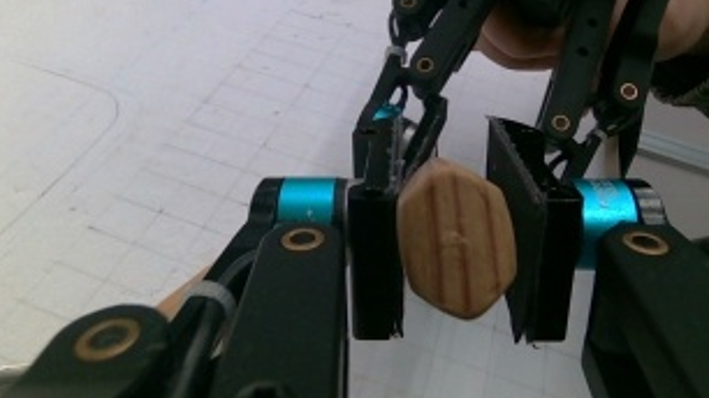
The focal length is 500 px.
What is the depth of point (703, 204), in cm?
120.6
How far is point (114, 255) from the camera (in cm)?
22.3
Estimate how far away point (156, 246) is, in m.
0.229
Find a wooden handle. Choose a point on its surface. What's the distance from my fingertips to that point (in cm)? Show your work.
Where the fingertips would meet: pixel (439, 169), depth ≈ 11.4 cm
Wooden handle: pixel (457, 239), depth ≈ 7.5 cm
Forward = object depth - fingertip depth = 7.5 - 11.4 = -3.9 cm
Right of the fingertips ≈ 0.0 cm
Down from the fingertips ≈ 0.8 cm
Straight-line distance = sqrt(forward^2 + right^2 + down^2) = sqrt((-3.9)^2 + 0.0^2 + 0.8^2) = 4.0 cm
